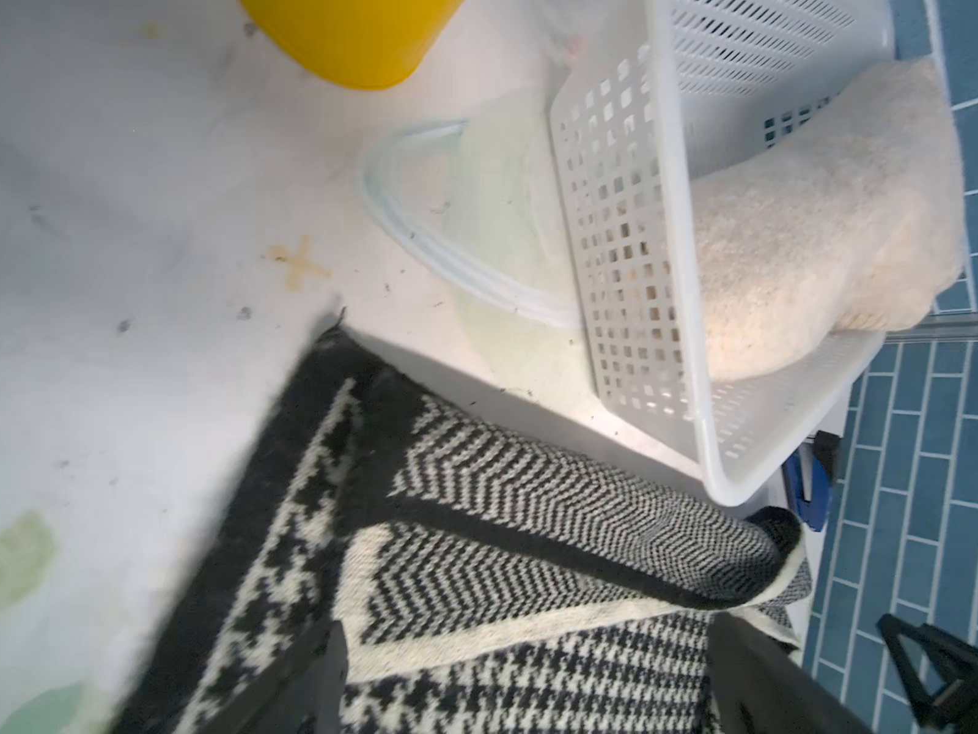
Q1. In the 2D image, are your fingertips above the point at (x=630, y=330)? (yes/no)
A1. No.

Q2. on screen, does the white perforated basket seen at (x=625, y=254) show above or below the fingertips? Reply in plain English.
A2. In the photo, the white perforated basket seen at (x=625, y=254) is above the fingertips.

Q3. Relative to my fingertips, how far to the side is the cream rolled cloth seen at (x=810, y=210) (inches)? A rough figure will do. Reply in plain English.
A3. In the left-right direction, the cream rolled cloth seen at (x=810, y=210) is displaced from the claw by 7 inches right.

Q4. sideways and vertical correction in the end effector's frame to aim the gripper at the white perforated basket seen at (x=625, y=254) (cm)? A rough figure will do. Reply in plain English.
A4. To center the white perforated basket seen at (x=625, y=254) on the tool axis, the gripper moves 5 centimetres right and 5 centimetres up.

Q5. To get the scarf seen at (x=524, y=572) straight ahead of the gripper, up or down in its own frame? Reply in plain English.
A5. In the gripper frame, pointing straight at the scarf seen at (x=524, y=572) requires the gripper to move down.

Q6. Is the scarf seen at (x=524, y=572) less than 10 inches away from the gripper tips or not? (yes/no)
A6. yes

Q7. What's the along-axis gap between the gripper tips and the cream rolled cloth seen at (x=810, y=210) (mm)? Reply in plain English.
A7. The cream rolled cloth seen at (x=810, y=210) lies ahead of the gripper tips, along the gripper axis, by 216 millimetres.

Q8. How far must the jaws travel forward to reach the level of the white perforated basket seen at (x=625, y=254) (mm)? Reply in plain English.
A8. In the gripper's forward direction, the gap from the tips to the white perforated basket seen at (x=625, y=254) measures 157 millimetres.

